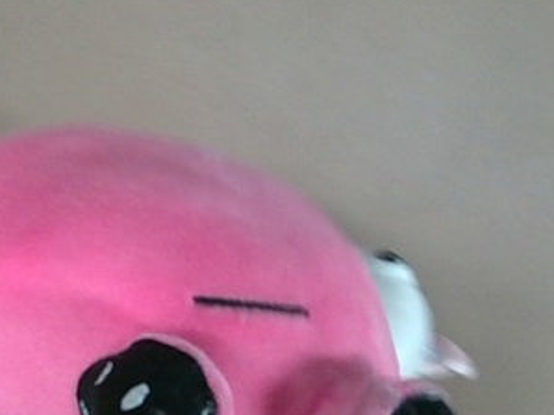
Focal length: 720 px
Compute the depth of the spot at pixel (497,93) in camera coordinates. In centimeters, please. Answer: The camera is 64.9 centimeters from the spot at pixel (497,93).
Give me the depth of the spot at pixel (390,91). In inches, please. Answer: About 24.0 inches.
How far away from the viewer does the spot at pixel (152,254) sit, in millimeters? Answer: About 198 millimeters from the camera.
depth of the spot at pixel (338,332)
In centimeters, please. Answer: 20.0 centimeters, roughly.
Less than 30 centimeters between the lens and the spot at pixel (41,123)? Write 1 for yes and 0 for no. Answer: 0
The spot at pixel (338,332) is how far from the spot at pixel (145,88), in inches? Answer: Looks like 14.8 inches.
